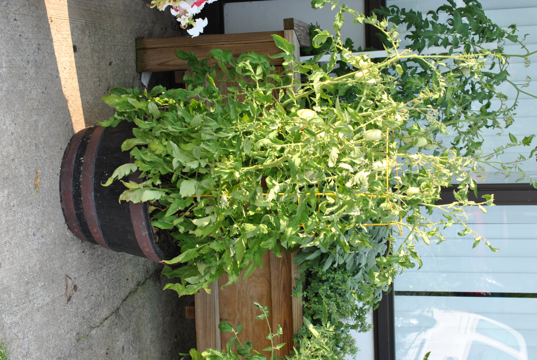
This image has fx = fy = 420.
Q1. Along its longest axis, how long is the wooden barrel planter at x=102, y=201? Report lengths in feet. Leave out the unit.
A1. 1.9

